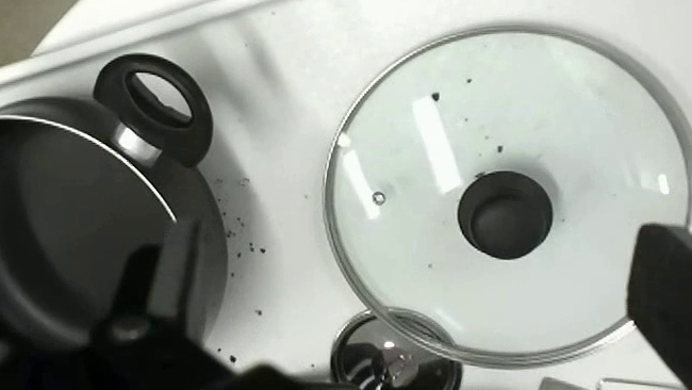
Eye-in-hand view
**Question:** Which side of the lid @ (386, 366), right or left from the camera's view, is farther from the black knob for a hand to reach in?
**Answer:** Left

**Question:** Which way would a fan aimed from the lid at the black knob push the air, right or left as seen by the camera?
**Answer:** Right

